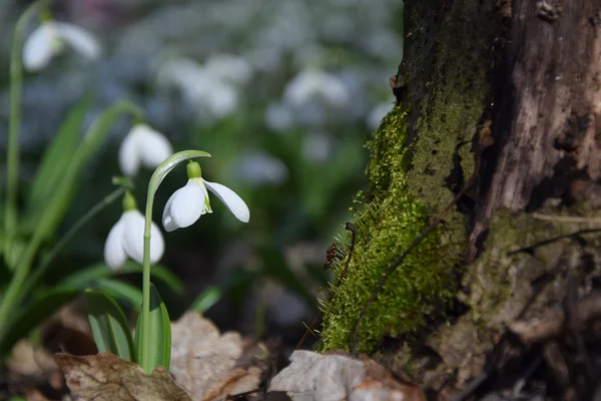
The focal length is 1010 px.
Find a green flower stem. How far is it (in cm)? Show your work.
Pixel: (146, 263)
Endpoints: (144, 371), (172, 154)
Apparent size = sqrt((172 - 144)^2 + (371 - 154)^2) = 219 px
Actual size ≈ 9.5 cm
Depth = focal length * actual size / apparent size = 1010 * 9.5 / 219 = 43.8 cm
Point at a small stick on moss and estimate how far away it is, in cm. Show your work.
Pixel: (477, 156)
Endpoints: (351, 353), (491, 134)
Apparent size = sqrt((491 - 351)^2 + (353 - 134)^2) = 260 px
Actual size ≈ 10.9 cm
Depth = focal length * actual size / apparent size = 1010 * 10.9 / 260 = 42.3 cm
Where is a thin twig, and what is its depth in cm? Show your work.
Pixel: (336, 285)
Endpoints: (296, 350), (356, 229)
Apparent size = sqrt((356 - 296)^2 + (350 - 229)^2) = 135 px
Actual size ≈ 6.1 cm
Depth = focal length * actual size / apparent size = 1010 * 6.1 / 135 = 45.6 cm
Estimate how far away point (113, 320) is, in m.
0.487
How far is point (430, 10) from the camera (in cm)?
44.2
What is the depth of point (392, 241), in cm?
43.6
